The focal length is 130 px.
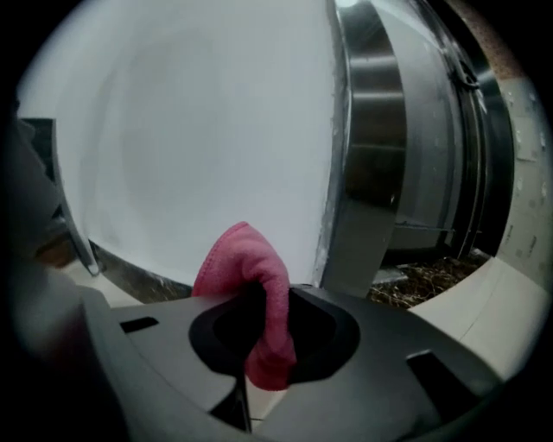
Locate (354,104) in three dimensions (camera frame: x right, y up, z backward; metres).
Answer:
(0.083, 0.119, -0.101)

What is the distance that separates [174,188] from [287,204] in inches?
6.00

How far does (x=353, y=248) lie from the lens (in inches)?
5.89

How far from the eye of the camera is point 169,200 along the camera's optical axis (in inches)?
5.97

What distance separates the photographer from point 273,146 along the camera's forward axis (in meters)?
0.13

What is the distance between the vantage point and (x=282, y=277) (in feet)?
0.31

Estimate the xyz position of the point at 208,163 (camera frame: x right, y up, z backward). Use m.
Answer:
(-0.081, 0.063, -0.139)

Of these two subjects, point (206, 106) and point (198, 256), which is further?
point (198, 256)

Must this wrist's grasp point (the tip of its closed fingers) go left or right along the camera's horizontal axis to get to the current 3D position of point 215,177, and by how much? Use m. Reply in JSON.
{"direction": "left", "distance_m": 0.066}

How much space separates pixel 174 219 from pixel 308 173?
19.0cm

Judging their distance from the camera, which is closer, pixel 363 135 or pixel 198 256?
pixel 363 135

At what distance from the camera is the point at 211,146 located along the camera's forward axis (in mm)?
134

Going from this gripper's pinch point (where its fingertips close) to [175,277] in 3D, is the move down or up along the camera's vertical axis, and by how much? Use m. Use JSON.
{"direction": "down", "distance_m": 0.043}

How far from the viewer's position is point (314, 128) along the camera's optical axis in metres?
0.13

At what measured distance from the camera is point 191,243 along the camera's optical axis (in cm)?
16.5

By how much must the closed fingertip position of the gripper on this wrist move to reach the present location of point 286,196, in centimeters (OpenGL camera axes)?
(1.8, 7.7, -4.4)

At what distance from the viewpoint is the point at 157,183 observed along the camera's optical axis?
14.5 cm

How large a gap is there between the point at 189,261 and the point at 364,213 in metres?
0.25

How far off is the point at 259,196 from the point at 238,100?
0.12 metres

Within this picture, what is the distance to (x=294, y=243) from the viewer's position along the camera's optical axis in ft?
0.54

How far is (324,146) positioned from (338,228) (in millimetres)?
95

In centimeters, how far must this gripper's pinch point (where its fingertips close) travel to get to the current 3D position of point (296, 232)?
7.1

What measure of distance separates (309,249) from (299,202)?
0.06m

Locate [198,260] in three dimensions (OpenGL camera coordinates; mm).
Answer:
(-115, -64, -169)
